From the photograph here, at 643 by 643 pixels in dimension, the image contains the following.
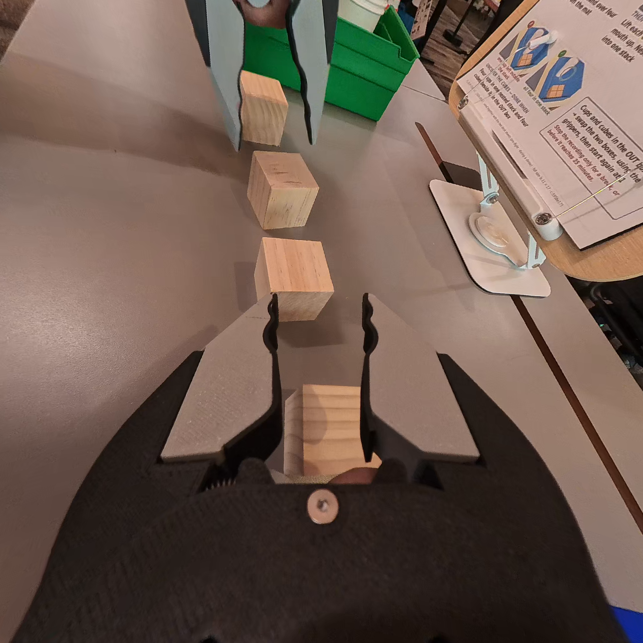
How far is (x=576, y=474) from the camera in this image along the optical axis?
0.907ft

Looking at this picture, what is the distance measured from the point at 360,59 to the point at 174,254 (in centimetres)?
42.1

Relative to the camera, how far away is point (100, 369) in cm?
17.8

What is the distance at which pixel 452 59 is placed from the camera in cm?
411.6

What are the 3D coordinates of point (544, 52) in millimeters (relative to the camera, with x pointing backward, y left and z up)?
(-292, -241, 292)

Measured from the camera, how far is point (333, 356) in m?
0.24

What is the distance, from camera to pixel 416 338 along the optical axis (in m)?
0.10

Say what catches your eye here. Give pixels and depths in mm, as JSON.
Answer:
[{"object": "grey table", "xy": [104, 243], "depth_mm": 218}, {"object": "green bin", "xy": [362, 80], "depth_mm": 431}]

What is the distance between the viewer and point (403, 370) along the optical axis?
86 mm

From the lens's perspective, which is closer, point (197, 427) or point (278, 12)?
point (197, 427)

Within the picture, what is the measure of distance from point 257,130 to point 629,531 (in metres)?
0.59

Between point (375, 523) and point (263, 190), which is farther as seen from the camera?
point (263, 190)

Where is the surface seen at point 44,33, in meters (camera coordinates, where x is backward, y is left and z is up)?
(-0.303, 0.311, 0.324)

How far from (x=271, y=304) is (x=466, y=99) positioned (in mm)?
390

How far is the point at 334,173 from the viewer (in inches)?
14.70

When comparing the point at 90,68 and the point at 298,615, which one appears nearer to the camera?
the point at 298,615

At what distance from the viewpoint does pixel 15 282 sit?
18.4 cm

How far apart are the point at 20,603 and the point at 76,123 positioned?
14.39 inches
